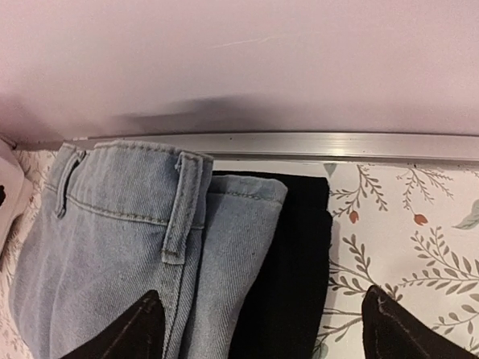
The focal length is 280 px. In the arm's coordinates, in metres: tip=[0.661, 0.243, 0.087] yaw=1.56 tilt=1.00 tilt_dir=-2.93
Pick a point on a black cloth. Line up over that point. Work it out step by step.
Black cloth: pixel (279, 318)
Spot straight below the gripper: (292, 304)
Error right in the picture ≈ -0.007 m
Error up in the picture ≈ -0.007 m
Picture right, in the arm's axes = (cos(yaw), sin(yaw)) = (cos(1.56), sin(1.56)) = (0.011, 1.000)
Picture up, in the arm's axes = (-sin(yaw), cos(yaw)) = (-1.000, 0.011)
Move = error right × picture right + error up × picture up = -0.007 × (0.011, 1.000) + (-0.007) × (-1.000, 0.011) = (0.007, -0.007) m
Target = tip + move = (0.661, 0.243) + (0.007, -0.007) = (0.668, 0.236) m
Length of the move = √(0.007² + (-0.007)²) = 0.010 m
Lined up already (within 0.02 m)? 0.010 < 0.02, so yes
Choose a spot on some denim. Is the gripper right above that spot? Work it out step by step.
Denim: pixel (124, 218)
Spot straight below the gripper: (292, 304)
Error right in the picture ≈ -0.074 m
Error up in the picture ≈ 0.041 m
Picture right, in the arm's axes = (cos(yaw), sin(yaw)) = (cos(1.56), sin(1.56)) = (0.011, 1.000)
Picture up, in the arm's axes = (-sin(yaw), cos(yaw)) = (-1.000, 0.011)
Move = error right × picture right + error up × picture up = -0.074 × (0.011, 1.000) + 0.041 × (-1.000, 0.011) = (-0.042, -0.074) m
Target = tip + move = (0.661, 0.243) + (-0.042, -0.074) = (0.619, 0.169) m
Length of the move = √((-0.042)² + (-0.074)²) = 0.085 m
Lined up (within 0.02 m)? 0.085 ≥ 0.02, so no
